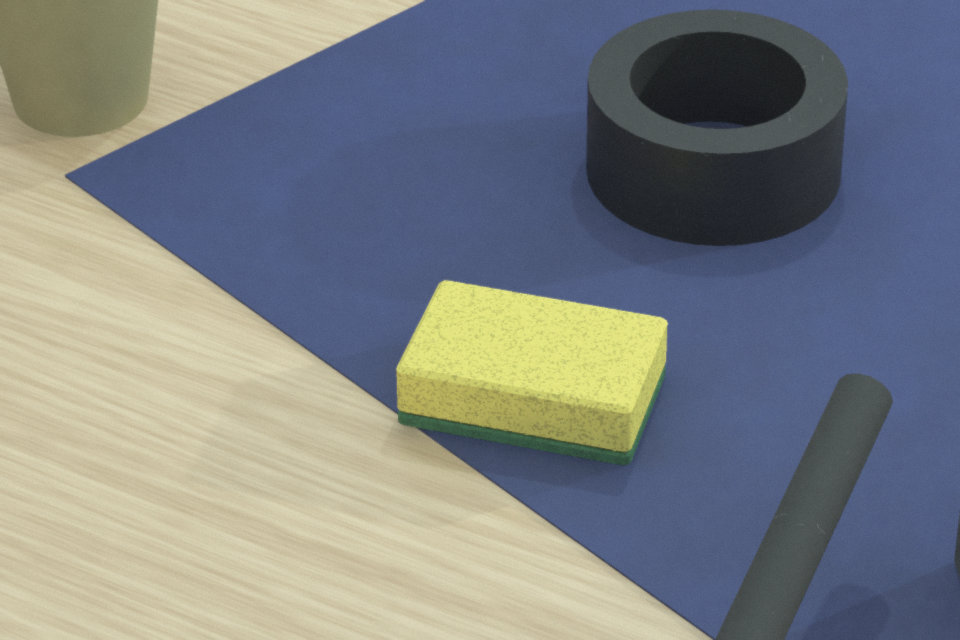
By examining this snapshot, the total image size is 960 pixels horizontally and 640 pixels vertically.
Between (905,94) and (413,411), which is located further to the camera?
(905,94)

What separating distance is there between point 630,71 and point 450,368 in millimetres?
198

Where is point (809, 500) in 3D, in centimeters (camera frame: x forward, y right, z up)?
(113.6, 11.7, -6.4)

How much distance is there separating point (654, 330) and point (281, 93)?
26.9 centimetres

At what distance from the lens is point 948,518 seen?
1223 millimetres

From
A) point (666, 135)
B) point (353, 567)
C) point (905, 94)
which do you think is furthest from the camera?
point (905, 94)

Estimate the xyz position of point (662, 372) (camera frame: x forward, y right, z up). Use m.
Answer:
(1.286, 0.073, -0.021)

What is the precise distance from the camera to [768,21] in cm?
141.3

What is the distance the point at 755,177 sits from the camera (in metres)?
1.342

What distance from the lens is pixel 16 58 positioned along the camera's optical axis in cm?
140.7

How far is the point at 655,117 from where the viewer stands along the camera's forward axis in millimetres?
1354

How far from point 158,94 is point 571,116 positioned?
0.621 ft

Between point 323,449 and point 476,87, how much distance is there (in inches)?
10.28

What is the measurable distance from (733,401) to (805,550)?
0.163 meters

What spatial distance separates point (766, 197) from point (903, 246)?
64mm

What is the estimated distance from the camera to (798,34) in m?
1.404

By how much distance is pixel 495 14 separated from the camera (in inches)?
59.37

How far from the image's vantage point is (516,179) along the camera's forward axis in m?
1.401

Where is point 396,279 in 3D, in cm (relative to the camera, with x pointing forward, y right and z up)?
(134.5, -3.5, 1.7)

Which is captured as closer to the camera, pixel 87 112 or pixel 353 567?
pixel 353 567

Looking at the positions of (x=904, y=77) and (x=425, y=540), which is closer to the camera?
(x=425, y=540)

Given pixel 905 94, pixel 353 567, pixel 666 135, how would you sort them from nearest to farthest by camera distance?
pixel 353 567 < pixel 666 135 < pixel 905 94

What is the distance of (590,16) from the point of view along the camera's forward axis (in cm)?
150.6
